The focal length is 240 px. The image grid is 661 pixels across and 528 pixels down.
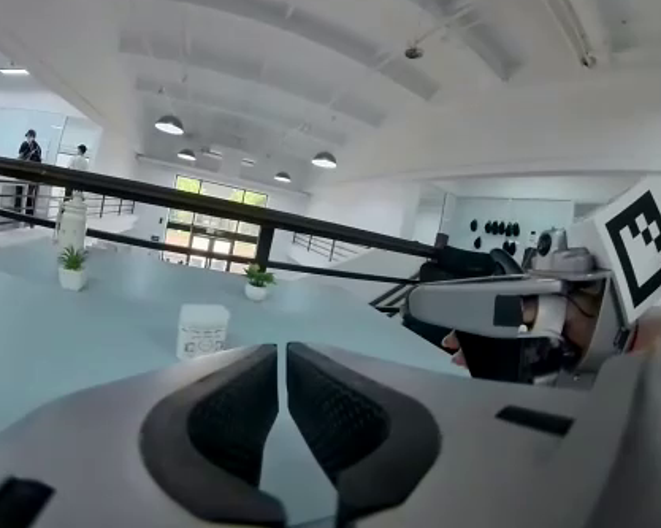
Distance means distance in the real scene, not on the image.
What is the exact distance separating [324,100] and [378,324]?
4968 millimetres

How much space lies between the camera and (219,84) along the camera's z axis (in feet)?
12.11

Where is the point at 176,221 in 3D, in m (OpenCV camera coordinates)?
(-4.724, -1.252, 6.336)

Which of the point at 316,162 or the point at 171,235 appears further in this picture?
the point at 171,235

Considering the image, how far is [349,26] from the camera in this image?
243.6cm

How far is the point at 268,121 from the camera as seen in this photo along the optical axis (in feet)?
16.08

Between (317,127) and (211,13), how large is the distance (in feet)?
11.64

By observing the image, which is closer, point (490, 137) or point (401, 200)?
point (490, 137)

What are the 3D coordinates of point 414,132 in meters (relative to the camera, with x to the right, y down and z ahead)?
(1.784, -2.572, 4.390)

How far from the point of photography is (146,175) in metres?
5.08

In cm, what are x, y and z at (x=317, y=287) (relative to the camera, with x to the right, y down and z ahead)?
(-5.0, 9.8, 98.6)

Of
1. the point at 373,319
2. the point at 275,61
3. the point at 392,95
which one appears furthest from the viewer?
the point at 392,95

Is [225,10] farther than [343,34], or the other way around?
[343,34]

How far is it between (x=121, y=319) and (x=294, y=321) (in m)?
0.39

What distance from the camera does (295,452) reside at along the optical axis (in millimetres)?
235

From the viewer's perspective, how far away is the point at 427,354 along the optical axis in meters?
0.59

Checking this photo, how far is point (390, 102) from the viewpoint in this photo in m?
4.16

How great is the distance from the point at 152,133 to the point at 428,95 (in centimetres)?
692.8

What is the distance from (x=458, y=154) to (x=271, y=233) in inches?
160.15

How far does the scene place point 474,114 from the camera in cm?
340.2

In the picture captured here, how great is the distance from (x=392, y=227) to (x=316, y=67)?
3.42 metres

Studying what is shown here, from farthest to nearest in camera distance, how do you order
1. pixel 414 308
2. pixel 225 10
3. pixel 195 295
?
pixel 225 10
pixel 195 295
pixel 414 308

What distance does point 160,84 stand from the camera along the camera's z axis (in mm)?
3442
